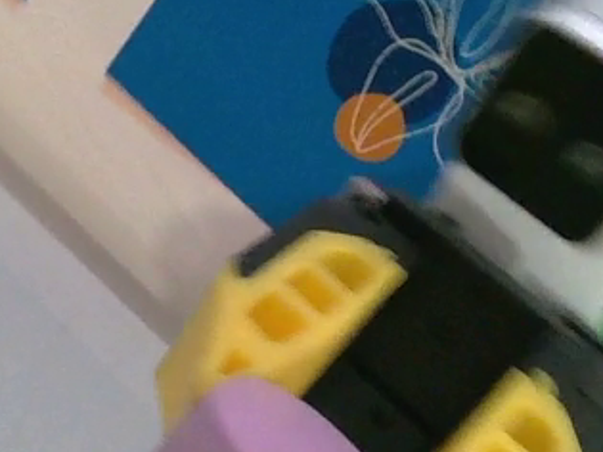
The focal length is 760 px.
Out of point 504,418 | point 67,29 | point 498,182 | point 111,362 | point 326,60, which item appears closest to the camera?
point 504,418

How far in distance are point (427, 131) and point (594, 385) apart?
50.8 centimetres

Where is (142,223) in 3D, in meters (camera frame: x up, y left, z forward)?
(0.003, 0.160, 0.746)

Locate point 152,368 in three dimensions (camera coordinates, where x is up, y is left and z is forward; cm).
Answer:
(-12.4, 13.0, 64.6)

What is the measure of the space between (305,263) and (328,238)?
0.034ft

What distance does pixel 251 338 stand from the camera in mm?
145

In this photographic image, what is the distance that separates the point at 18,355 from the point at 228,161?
0.27m

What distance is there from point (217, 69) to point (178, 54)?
0.04 metres

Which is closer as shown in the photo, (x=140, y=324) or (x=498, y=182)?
(x=498, y=182)

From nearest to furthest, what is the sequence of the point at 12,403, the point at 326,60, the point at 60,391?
the point at 12,403 < the point at 60,391 < the point at 326,60

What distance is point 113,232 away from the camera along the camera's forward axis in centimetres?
75.7

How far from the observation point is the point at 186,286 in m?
0.75

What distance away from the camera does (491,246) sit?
0.20 meters

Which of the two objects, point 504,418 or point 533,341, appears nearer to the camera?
point 504,418

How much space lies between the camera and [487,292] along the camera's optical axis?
0.18 m

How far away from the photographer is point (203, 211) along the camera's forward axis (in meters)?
0.73

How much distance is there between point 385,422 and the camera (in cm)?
19.8

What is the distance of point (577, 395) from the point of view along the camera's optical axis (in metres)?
0.17

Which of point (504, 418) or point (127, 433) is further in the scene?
point (127, 433)

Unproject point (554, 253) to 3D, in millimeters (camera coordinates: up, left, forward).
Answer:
(-7, -62, 195)

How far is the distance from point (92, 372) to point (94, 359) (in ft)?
0.05

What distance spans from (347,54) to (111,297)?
30.4cm

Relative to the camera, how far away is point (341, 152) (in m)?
0.68
